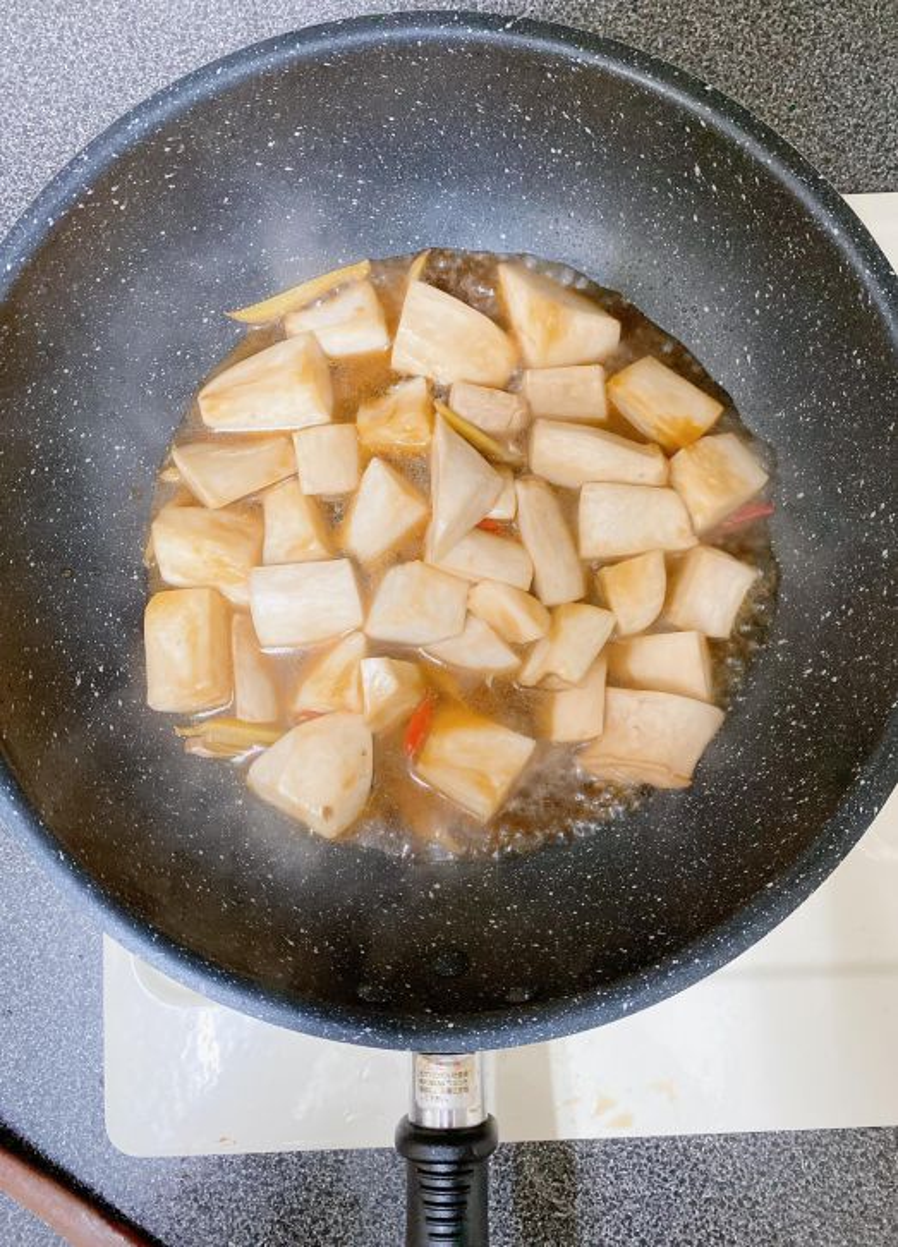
By my estimate, the sliced mushroom chunk at column 651, row 739 is 52.2 cm from the camera.
The actual length of the sliced mushroom chunk at column 651, row 739 is close to 4.6 cm.
